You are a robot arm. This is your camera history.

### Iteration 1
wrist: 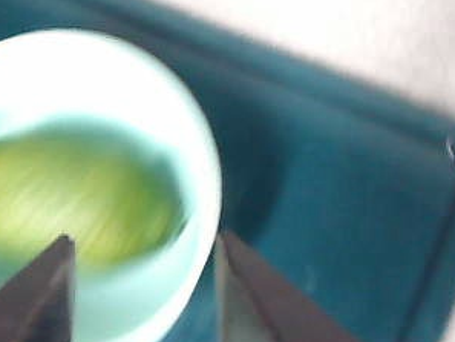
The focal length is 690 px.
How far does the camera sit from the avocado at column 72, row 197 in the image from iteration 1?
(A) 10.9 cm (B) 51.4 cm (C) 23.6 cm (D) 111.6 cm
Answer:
C
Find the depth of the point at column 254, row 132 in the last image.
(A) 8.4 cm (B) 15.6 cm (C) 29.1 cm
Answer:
C

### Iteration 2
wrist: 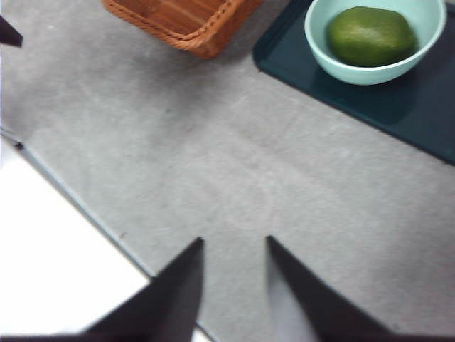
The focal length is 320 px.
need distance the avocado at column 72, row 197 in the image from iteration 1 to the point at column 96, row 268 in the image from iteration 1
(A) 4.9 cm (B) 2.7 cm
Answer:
B
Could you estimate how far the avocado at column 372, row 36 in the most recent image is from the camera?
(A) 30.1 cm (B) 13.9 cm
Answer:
A
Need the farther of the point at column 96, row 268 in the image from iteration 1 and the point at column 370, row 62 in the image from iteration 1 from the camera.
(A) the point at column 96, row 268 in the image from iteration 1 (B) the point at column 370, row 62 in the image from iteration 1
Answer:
B
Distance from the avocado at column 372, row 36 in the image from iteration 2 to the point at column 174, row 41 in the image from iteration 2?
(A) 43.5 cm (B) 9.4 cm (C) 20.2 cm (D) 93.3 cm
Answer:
C
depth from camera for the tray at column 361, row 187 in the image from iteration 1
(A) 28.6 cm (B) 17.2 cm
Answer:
A
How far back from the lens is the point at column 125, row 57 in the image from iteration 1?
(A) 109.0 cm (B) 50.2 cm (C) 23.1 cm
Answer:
C
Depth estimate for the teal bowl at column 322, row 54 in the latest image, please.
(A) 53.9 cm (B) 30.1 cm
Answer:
B
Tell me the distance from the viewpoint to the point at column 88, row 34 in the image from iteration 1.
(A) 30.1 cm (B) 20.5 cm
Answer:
A
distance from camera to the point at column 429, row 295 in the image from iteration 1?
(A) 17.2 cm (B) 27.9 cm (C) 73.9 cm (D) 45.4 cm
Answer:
B
